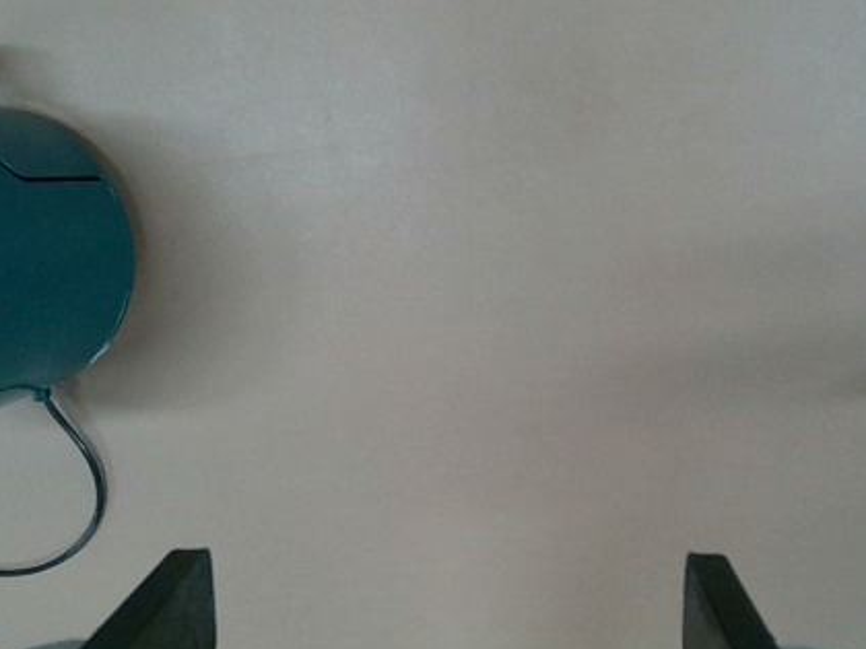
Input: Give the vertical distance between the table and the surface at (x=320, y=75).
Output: 0.0 centimeters
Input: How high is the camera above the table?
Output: 63.6 centimeters
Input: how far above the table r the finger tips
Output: 48.3 centimeters
